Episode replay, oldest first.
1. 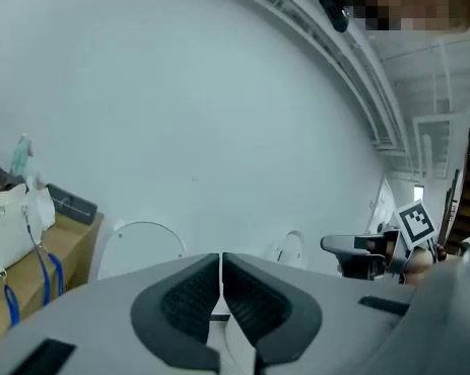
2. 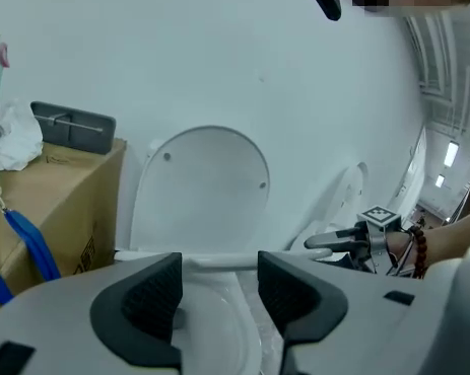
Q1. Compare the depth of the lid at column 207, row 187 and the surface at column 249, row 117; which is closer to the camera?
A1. Should be the lid at column 207, row 187.

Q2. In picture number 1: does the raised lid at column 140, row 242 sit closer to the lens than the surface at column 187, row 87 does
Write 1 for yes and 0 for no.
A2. 1

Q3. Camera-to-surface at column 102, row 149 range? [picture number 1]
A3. 25.8 inches, roughly.

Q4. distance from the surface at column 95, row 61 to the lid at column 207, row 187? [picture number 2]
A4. Best guess: 23.1 inches.

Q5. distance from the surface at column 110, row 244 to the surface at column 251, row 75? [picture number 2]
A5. Best guess: 35.0 inches.

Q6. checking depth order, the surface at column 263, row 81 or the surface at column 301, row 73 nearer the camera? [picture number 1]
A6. The surface at column 263, row 81 sits closer.

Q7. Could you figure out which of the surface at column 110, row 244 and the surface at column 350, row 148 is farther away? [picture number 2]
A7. The surface at column 350, row 148 sits farther back.

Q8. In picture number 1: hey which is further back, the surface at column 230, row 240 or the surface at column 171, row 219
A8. Looks like the surface at column 230, row 240.

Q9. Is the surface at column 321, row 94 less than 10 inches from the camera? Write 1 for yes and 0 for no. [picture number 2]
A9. 0

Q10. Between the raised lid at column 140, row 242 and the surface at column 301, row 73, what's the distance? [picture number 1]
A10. It's about 70.4 inches.

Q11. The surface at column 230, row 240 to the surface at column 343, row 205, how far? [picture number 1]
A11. That's roughly 56.8 inches.

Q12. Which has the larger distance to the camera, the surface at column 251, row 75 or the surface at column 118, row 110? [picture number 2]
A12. The surface at column 251, row 75, I'd say.

